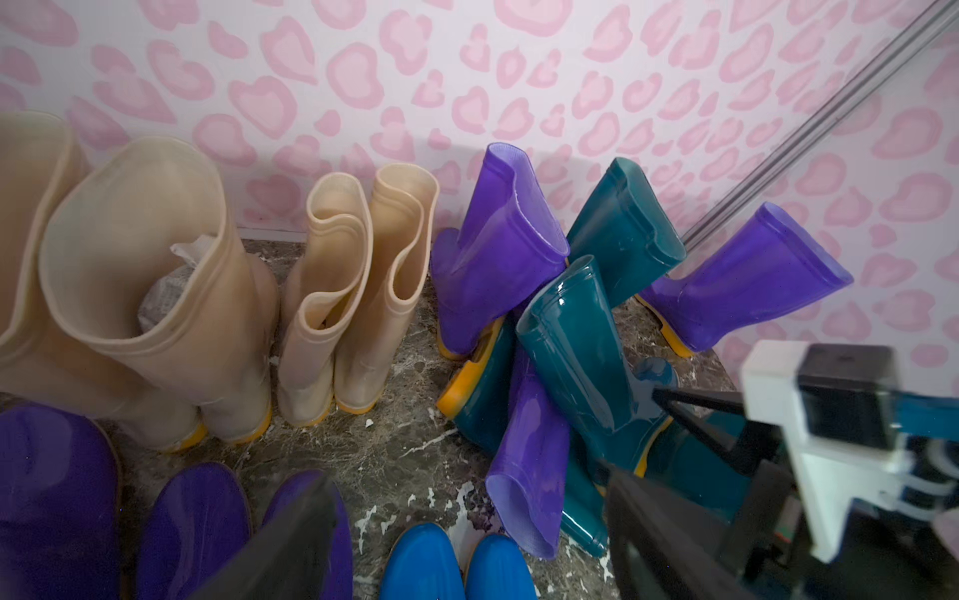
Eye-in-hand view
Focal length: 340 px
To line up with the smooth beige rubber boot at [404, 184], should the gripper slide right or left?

left

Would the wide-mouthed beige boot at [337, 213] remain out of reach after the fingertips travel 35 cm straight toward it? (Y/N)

N.

